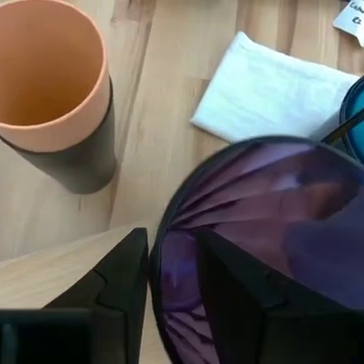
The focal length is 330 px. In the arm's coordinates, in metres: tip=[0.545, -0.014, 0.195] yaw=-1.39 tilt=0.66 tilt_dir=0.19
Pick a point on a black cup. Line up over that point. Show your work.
Black cup: at (81, 162)
Spot straight below the gripper: (158, 270)
Offset right in the image ≈ -0.054 m
Offset up in the image ≈ 0.065 m
Image right, in the arm's axes = (cos(yaw), sin(yaw)) = (cos(-1.39), sin(-1.39)) = (0.180, -0.984)
Image up, in the arm's axes = (-sin(yaw), cos(yaw)) = (0.984, 0.180)
Move = offset right × image right + offset up × image up = -0.054 × (0.180, -0.984) + 0.065 × (0.984, 0.180) = (0.054, 0.065) m
Goal = tip + move = (0.545, -0.014) + (0.054, 0.065) = (0.599, 0.051) m
Length of the move = √(0.054² + 0.065²) = 0.085 m
Lined up before moving (within 0.02 m)? 0.085 ≥ 0.02, so no
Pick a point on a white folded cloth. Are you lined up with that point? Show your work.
White folded cloth: at (269, 85)
Spot straight below the gripper: (158, 270)
Offset right in the image ≈ 0.117 m
Offset up in the image ≈ 0.184 m
Image right, in the arm's axes = (cos(yaw), sin(yaw)) = (cos(-1.39), sin(-1.39)) = (0.180, -0.984)
Image up, in the arm's axes = (-sin(yaw), cos(yaw)) = (0.984, 0.180)
Move = offset right × image right + offset up × image up = 0.117 × (0.180, -0.984) + 0.184 × (0.984, 0.180) = (0.202, -0.082) m
Goal = tip + move = (0.545, -0.014) + (0.202, -0.082) = (0.747, -0.096) m
Length of the move = √(0.202² + (-0.082)²) = 0.218 m
Lined up (within 0.02 m)? 0.218 ≥ 0.02, so no
